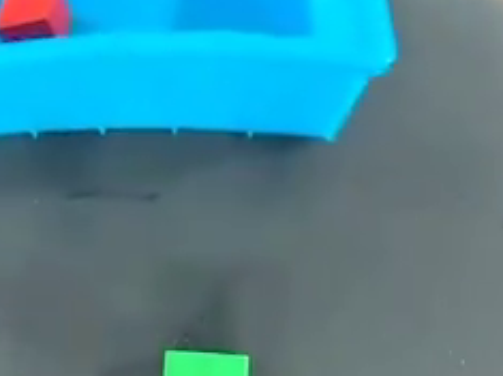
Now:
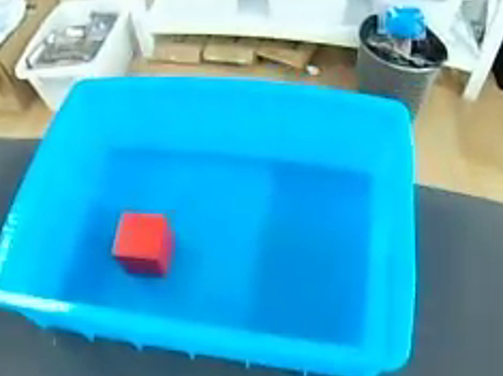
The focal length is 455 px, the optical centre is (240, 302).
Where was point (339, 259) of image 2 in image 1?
[273, 15]
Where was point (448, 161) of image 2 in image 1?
hidden
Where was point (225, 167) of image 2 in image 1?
out of view
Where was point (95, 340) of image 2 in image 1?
out of view
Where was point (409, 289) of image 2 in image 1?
out of view
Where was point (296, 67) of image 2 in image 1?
out of view
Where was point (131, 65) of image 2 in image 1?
out of view
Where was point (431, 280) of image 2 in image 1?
hidden
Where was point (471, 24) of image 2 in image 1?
out of view
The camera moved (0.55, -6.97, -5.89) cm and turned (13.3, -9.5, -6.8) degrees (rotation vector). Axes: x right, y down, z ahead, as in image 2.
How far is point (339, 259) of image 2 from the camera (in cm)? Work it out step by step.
Match in image 1: (273, 15)
Lens distortion: too large to triangulate
Estimated depth ≈ 28.6 cm
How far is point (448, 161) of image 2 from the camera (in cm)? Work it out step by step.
Match in image 1: hidden, so can't triangulate
Estimated depth ≈ 116.8 cm
